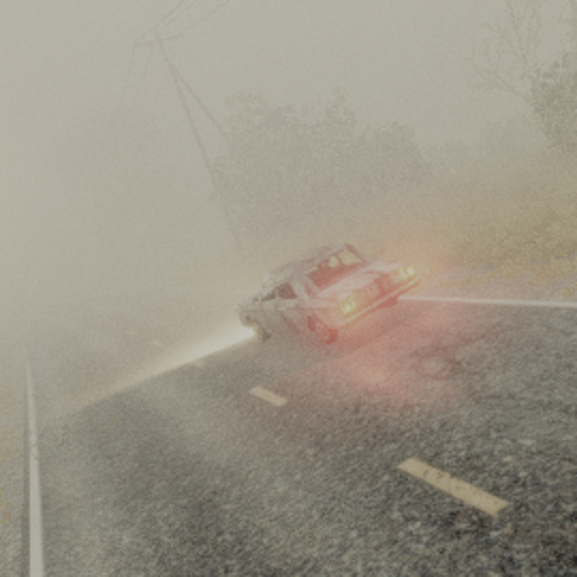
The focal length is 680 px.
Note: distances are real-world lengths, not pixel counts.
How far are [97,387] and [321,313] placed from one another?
8.27 meters

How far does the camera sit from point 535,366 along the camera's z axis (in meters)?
7.28

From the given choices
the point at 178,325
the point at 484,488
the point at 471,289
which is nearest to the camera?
the point at 484,488

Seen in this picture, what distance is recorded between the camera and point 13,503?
1180cm

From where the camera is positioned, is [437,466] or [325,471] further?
[325,471]

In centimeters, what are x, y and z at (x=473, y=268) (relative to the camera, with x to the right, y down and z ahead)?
(378, -40, 1356)

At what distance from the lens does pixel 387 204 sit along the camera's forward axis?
3073 centimetres

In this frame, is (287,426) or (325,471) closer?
(325,471)

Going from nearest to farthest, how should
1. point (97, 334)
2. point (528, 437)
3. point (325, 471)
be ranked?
1. point (528, 437)
2. point (325, 471)
3. point (97, 334)

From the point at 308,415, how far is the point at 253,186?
2740 cm

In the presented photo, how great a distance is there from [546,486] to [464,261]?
362 inches

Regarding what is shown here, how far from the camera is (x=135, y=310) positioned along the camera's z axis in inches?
1226

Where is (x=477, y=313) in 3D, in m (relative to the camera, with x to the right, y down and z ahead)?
(2.90, 0.38, 10.15)

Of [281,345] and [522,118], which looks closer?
[281,345]

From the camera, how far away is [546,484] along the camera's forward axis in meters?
5.07

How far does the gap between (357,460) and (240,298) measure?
15.3 metres

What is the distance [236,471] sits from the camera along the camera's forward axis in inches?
321

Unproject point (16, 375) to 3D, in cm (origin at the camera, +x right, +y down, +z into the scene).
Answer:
(-1081, 355, 2870)
